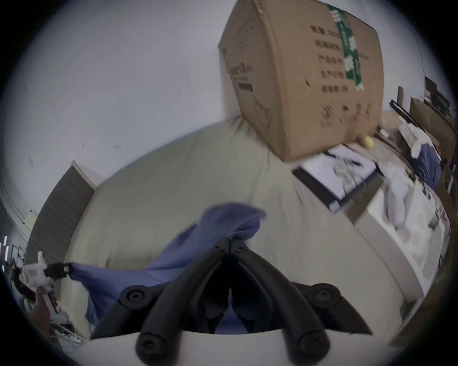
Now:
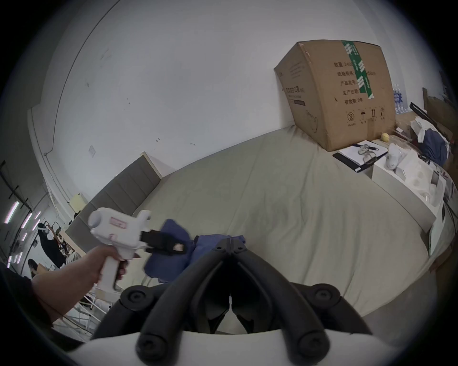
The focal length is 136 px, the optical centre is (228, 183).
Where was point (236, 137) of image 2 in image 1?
[168, 134]
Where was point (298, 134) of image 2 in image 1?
[242, 129]
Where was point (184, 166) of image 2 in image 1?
[114, 173]
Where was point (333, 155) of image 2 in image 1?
[293, 172]
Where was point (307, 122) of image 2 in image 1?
[255, 114]
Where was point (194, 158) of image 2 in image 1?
[123, 163]
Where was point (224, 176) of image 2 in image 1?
[141, 199]
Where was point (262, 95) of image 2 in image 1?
[199, 78]
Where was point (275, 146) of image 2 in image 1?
[209, 150]
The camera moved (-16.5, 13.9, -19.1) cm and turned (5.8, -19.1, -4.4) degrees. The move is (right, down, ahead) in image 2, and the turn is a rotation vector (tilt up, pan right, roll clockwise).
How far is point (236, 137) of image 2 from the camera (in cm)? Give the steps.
Match in image 1: (168, 134)
Lens distortion: too large to triangulate
Depth by eye ≈ 115.6 cm
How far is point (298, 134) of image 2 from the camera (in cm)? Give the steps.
Match in image 1: (242, 129)
Lens distortion: too large to triangulate
Depth by eye ≈ 80.0 cm
